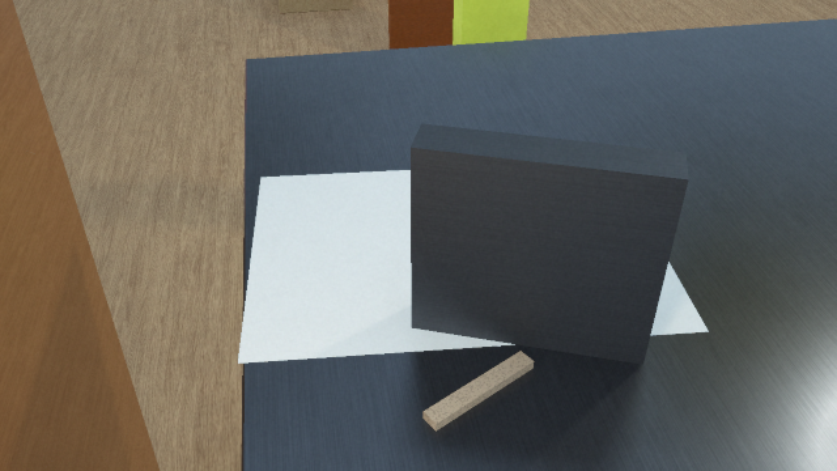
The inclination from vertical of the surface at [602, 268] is 0 deg.
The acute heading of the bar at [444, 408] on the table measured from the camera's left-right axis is 39 deg.
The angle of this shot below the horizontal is 36 deg.
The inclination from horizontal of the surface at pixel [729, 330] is 0 deg.
